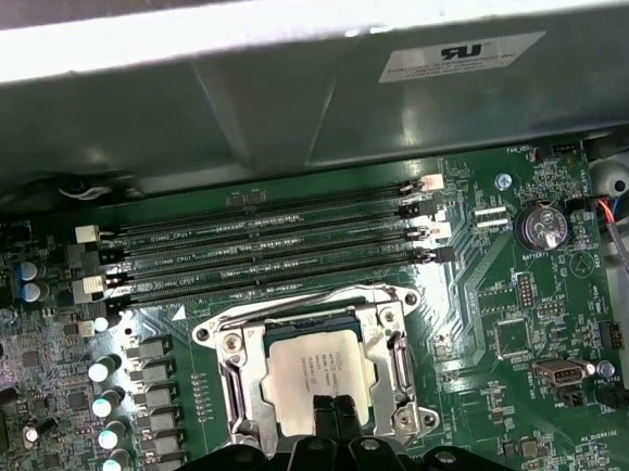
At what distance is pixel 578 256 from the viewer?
8.04 inches

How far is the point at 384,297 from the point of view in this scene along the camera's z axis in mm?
193

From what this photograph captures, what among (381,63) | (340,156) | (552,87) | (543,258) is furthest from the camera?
(543,258)

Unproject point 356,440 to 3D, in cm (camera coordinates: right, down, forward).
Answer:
(1.1, 5.5, 11.4)

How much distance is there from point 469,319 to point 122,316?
15.6cm

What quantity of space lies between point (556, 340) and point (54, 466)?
23.3cm

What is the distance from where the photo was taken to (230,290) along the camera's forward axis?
18.5 centimetres

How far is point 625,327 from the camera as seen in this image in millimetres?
219

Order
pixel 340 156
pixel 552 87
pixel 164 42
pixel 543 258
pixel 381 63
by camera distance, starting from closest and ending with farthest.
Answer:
pixel 164 42, pixel 381 63, pixel 552 87, pixel 340 156, pixel 543 258

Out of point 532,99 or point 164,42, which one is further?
point 532,99

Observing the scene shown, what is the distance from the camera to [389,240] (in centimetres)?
19.3

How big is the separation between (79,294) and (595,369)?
0.237m

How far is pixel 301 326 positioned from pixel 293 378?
0.073 feet

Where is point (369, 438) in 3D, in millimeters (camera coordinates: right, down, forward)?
(15, 54, 114)

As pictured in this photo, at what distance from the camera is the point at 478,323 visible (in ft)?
0.652

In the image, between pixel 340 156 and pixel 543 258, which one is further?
pixel 543 258

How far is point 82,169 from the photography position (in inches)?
5.76

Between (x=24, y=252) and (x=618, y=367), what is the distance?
277 mm

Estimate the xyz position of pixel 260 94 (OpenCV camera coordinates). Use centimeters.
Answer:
(-1.2, -3.1, 9.5)

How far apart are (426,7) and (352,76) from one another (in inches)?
1.81

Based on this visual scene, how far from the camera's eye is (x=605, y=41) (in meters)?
0.093

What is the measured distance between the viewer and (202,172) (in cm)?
17.5

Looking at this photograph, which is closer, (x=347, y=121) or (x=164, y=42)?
(x=164, y=42)
